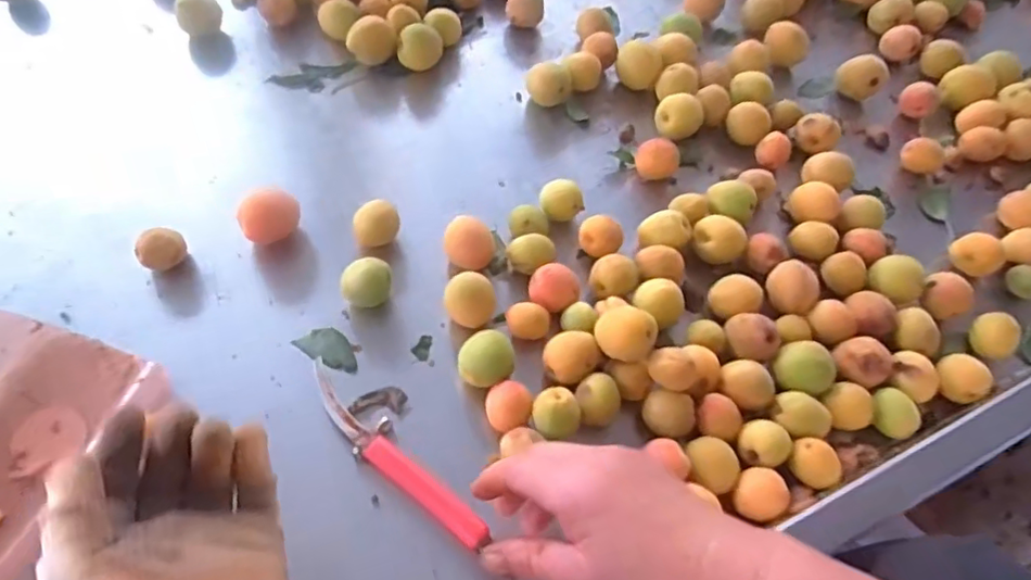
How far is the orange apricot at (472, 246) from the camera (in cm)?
51.8
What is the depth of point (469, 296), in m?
0.472
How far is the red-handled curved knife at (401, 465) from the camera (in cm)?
43.0
